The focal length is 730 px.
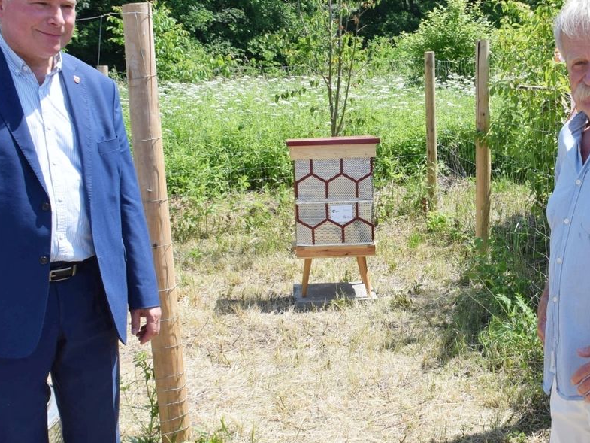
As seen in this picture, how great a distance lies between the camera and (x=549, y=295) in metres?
2.05

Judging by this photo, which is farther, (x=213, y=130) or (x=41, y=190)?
(x=213, y=130)

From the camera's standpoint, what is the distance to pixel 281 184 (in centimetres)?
814

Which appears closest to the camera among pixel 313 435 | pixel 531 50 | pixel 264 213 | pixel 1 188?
pixel 1 188

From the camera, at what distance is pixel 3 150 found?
221 cm

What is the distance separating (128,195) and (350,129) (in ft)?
18.1

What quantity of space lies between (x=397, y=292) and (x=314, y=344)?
106 cm

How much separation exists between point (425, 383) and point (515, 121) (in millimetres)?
2300

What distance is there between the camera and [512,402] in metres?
3.84

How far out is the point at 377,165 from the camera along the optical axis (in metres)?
8.50

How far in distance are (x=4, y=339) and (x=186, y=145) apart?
6.31 m

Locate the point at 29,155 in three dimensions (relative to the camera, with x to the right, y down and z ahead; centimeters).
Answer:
(-80, -20, 224)

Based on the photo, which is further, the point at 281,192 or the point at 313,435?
the point at 281,192

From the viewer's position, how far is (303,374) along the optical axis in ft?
14.5

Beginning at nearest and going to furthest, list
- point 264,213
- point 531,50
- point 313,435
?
1. point 313,435
2. point 531,50
3. point 264,213

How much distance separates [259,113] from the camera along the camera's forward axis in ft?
31.3

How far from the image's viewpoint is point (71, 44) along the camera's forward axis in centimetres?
2507

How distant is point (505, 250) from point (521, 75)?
1.30 metres

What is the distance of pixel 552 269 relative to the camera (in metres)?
2.01

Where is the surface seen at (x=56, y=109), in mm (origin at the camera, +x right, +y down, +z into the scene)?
(-764, -360, 2374)

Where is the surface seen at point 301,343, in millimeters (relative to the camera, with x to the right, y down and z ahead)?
(46, 814, 4898)

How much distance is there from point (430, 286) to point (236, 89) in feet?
20.9

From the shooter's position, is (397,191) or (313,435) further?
(397,191)
